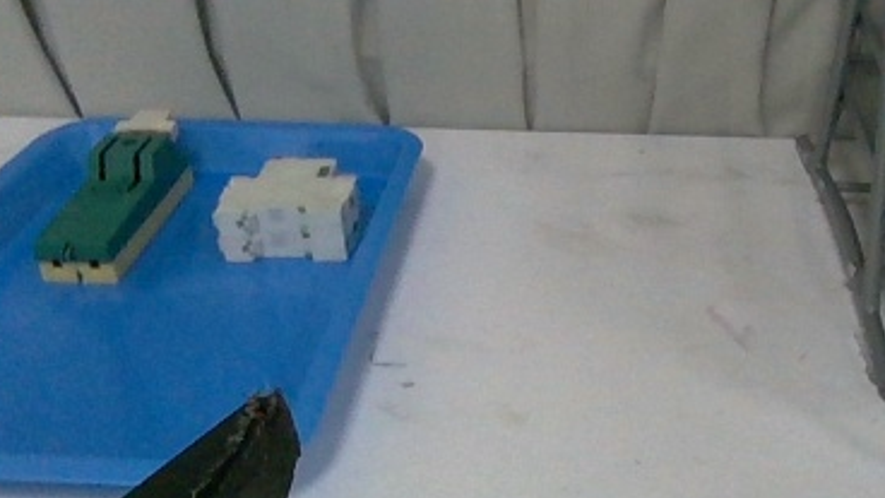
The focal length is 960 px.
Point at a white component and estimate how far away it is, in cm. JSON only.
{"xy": [289, 212], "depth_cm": 57.5}
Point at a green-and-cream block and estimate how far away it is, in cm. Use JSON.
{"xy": [114, 210], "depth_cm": 58.5}
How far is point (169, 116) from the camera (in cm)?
68.4
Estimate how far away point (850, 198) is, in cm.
66.1
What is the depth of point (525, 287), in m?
0.572
